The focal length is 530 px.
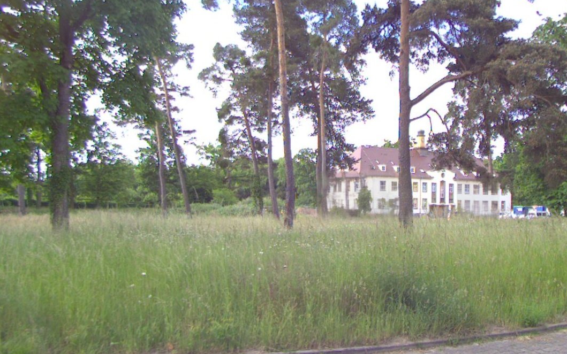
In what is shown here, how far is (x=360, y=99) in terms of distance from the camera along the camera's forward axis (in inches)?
2207

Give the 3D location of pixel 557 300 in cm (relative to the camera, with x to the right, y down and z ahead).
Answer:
(368, 159, 688)

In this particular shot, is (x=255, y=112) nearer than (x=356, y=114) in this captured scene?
Yes

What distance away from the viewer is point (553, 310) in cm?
662

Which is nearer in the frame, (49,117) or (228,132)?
(49,117)

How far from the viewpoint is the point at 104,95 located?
18765 mm

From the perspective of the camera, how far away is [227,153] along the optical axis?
63.1m

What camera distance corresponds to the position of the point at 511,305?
21.4ft

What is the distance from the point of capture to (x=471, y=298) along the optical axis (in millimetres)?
6324

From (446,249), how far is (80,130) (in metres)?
16.0

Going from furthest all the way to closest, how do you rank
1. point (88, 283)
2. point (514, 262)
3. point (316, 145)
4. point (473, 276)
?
point (316, 145)
point (514, 262)
point (473, 276)
point (88, 283)

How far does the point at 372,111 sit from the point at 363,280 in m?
50.8

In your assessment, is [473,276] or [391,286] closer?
[391,286]

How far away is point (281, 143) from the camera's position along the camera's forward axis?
91.7 ft

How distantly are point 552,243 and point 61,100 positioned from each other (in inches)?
617

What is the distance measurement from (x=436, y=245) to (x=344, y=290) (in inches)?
63.7

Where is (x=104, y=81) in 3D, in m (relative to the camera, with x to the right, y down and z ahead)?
(-6.87, -3.55, 20.81)

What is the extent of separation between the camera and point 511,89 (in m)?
12.7

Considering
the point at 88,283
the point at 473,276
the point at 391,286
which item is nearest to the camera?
the point at 88,283

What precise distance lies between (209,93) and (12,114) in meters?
42.8

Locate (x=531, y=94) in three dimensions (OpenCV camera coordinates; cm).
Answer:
(729, -233, 1531)

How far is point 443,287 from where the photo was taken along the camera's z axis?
6.25m

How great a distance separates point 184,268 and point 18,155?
14.5 m
